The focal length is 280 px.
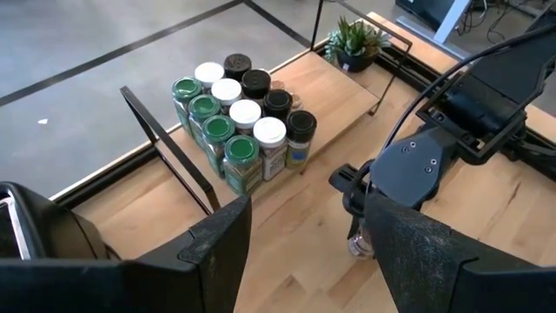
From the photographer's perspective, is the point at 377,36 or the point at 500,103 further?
the point at 377,36

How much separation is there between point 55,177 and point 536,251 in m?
1.746

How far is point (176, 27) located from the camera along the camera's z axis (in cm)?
198.2

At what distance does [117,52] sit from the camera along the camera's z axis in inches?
71.14

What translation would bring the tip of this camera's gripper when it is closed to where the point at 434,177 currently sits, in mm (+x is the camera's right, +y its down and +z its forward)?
(132, -2, 147)

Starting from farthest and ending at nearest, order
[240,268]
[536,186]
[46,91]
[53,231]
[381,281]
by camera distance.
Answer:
1. [46,91]
2. [536,186]
3. [381,281]
4. [53,231]
5. [240,268]

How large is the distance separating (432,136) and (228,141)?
236 millimetres

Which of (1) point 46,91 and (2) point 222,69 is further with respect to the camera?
(1) point 46,91

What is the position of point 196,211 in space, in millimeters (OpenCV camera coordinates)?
(-140, 89, 474)

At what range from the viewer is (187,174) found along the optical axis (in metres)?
0.458

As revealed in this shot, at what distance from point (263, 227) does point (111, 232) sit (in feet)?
0.798

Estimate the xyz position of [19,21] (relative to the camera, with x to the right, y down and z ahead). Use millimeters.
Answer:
(-1775, -938, 1904)

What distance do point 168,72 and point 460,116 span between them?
1763mm

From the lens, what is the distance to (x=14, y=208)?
0.301 metres

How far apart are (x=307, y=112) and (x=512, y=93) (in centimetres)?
23.1

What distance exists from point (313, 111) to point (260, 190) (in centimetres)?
19.7

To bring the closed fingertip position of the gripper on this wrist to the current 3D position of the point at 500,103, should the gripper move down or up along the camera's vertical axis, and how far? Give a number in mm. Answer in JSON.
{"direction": "up", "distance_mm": 73}

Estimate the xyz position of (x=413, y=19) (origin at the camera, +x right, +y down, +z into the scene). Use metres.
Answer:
(1.091, -1.132, 2.265)

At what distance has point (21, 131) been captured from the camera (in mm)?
1451

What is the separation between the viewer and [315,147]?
20.00 inches

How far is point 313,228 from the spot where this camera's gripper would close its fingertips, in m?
0.379

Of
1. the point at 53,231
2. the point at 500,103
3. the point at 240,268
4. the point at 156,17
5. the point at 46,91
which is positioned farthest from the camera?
the point at 156,17

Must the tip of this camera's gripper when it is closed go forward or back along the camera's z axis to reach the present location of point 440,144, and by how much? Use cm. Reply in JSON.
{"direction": "forward", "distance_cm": 14.8}

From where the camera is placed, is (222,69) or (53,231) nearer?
(53,231)

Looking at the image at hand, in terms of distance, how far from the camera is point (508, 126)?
0.881 feet

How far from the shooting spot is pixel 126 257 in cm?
42.8

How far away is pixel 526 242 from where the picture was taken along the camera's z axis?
48.6 centimetres
